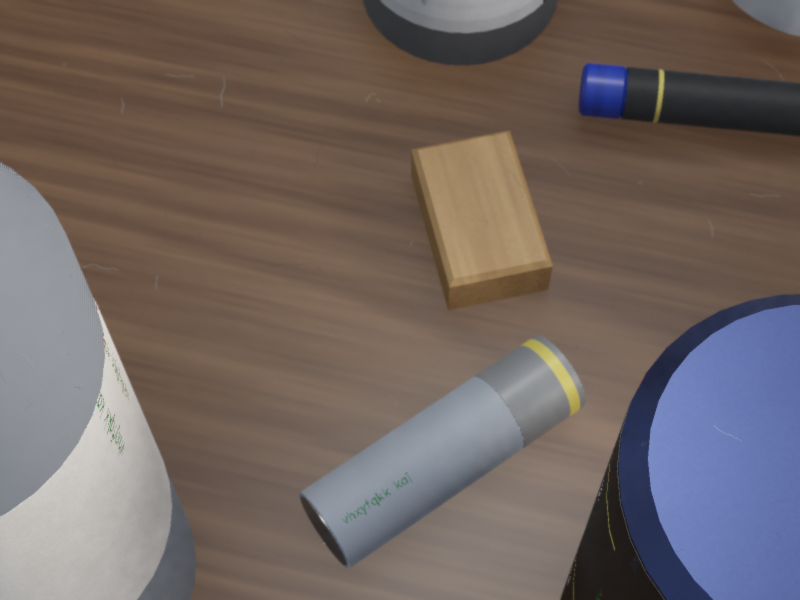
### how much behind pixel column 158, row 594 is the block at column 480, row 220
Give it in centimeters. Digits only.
5.7

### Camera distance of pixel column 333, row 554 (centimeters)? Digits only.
33.6

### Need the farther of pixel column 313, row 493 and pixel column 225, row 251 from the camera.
pixel column 225, row 251

